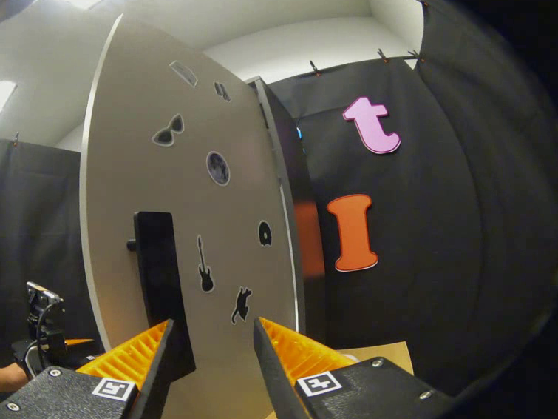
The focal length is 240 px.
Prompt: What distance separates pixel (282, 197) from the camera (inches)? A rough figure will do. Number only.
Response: 18

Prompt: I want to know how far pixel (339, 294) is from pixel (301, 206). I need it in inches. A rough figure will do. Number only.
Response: 20

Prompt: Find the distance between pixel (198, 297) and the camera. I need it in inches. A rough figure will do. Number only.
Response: 7

